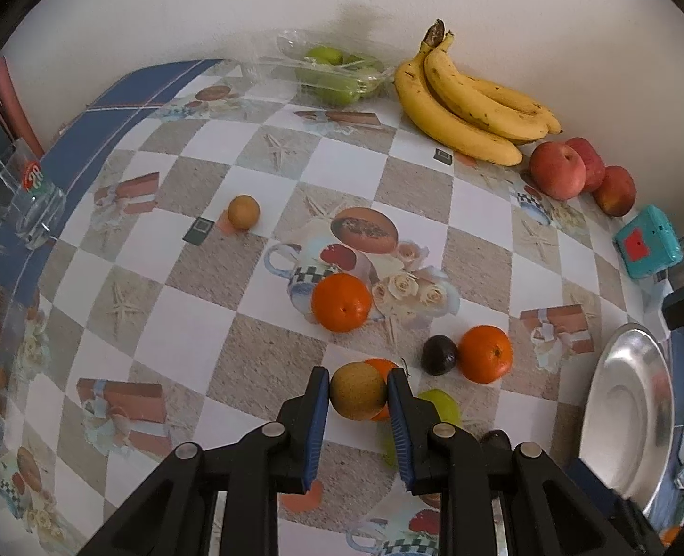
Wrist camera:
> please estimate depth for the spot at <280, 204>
0.228 metres
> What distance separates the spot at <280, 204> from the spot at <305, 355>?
0.122 metres
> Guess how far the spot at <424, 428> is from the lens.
0.075 metres
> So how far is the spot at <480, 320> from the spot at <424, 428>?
0.152 metres
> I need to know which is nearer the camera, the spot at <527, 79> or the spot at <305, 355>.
The spot at <305, 355>
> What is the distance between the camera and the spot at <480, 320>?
0.202 metres
